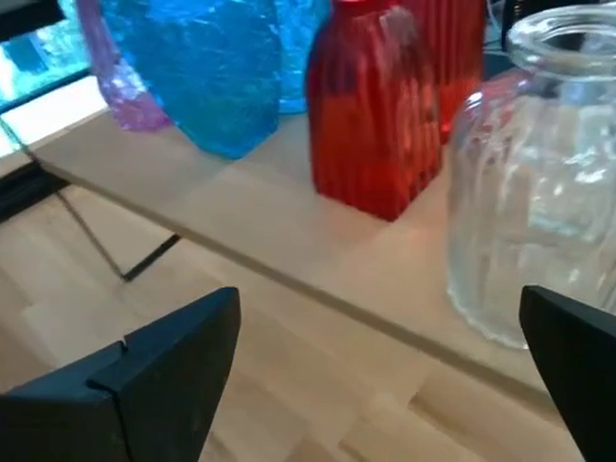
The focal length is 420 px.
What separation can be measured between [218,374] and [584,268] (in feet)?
0.360

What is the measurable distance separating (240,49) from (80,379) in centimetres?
20.0

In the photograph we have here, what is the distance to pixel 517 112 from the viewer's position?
11.2 cm

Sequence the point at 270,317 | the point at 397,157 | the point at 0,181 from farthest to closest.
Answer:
the point at 0,181 > the point at 270,317 > the point at 397,157

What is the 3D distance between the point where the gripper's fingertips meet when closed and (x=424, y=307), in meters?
0.061

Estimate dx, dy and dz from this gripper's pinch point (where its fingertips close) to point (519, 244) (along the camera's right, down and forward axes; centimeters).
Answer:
(4.4, -1.5, 1.4)

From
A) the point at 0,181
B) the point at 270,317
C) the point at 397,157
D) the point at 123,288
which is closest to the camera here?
the point at 397,157

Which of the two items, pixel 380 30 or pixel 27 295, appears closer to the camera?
pixel 380 30

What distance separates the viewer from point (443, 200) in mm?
203

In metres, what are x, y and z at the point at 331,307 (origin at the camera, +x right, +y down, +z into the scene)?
(0.011, 0.033, 0.181)

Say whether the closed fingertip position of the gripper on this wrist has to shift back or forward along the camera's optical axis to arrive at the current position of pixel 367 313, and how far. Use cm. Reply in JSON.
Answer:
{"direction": "forward", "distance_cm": 5.9}

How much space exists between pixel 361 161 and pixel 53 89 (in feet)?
12.322

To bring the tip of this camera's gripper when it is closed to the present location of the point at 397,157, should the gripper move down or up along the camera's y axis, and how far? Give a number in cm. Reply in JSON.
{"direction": "up", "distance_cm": 5.2}

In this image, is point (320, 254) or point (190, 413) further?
point (320, 254)

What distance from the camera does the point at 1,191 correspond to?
1.858ft

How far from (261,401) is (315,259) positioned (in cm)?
16.0

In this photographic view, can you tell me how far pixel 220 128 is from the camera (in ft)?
0.818

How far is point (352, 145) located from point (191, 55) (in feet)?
0.316

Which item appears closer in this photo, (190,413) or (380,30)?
(190,413)

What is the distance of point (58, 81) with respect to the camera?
10.709ft

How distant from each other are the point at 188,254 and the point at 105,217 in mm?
142

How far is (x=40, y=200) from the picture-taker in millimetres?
562

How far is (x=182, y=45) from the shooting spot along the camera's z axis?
21.1 centimetres

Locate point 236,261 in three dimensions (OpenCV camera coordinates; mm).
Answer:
(-35, 15, 213)

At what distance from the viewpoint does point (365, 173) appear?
193mm

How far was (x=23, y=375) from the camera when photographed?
0.364m

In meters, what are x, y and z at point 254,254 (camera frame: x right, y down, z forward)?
(-0.025, 0.011, 0.204)
